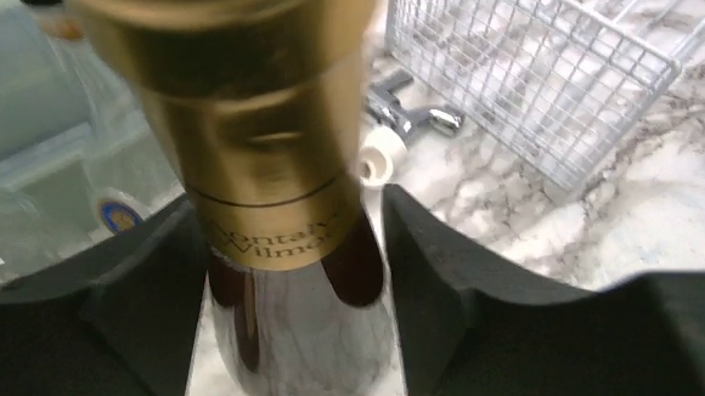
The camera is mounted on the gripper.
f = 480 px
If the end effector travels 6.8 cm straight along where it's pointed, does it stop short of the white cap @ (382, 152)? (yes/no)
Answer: yes
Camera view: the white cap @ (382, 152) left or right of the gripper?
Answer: right
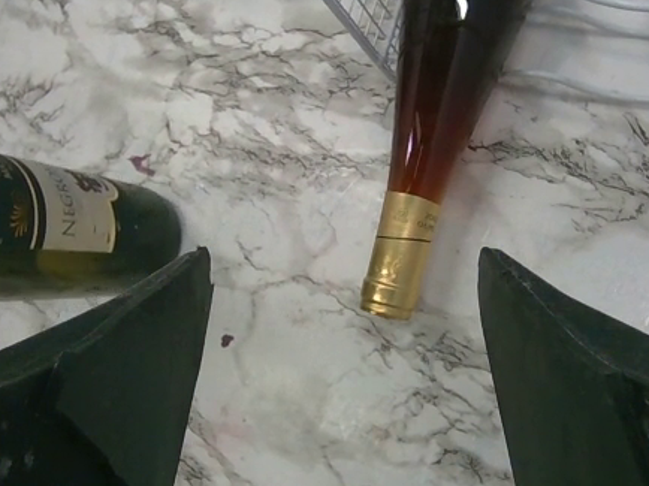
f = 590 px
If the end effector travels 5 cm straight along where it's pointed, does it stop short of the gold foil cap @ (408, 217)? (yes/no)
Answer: yes
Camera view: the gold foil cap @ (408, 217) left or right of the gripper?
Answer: right
